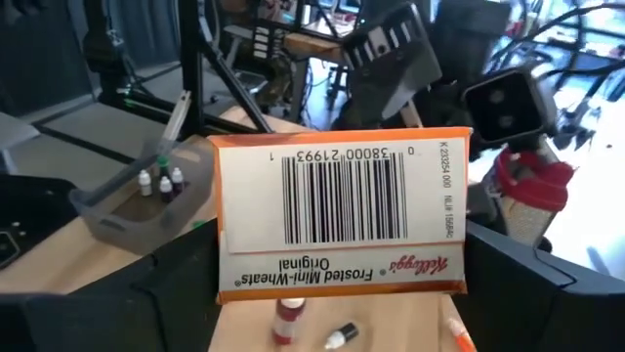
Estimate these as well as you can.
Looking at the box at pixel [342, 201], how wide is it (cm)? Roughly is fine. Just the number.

4

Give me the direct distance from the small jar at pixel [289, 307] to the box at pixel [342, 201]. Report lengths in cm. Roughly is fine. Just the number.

31

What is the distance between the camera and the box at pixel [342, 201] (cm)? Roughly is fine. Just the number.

8

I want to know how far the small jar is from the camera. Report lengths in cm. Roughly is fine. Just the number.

36

